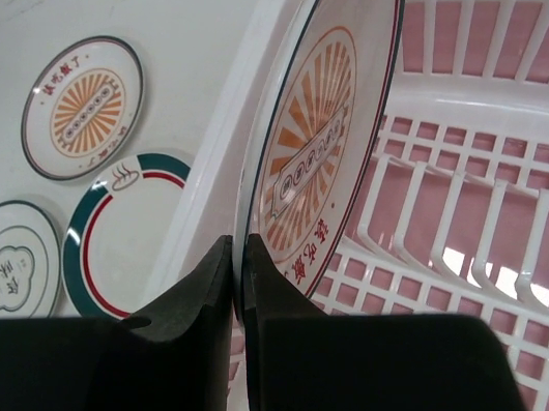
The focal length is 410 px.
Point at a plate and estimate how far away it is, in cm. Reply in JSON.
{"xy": [84, 101], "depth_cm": 47.9}
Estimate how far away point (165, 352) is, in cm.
4.4
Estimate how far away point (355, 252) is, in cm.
30.5
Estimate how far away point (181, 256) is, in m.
0.21
